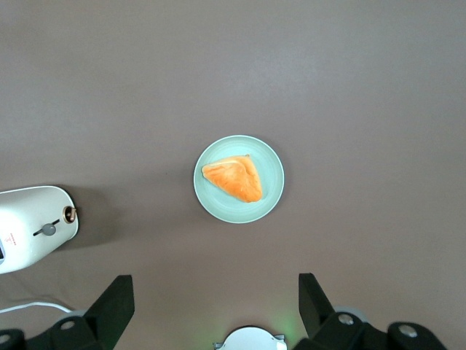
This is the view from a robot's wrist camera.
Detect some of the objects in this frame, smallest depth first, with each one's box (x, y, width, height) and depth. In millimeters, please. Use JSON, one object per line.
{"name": "white plastic appliance", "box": [0, 186, 79, 87], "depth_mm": 519}
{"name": "golden triangular pastry", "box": [202, 155, 60, 48], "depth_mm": 593}
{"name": "light green plate", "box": [194, 135, 91, 88], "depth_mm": 642}

